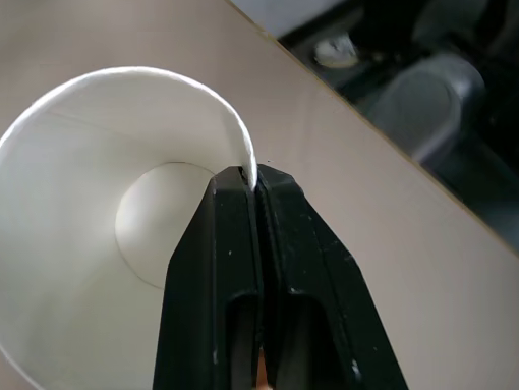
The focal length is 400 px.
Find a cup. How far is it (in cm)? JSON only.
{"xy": [81, 207], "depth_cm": 13.0}
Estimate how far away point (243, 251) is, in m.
0.064
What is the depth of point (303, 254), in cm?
6.4
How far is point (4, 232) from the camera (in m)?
0.093
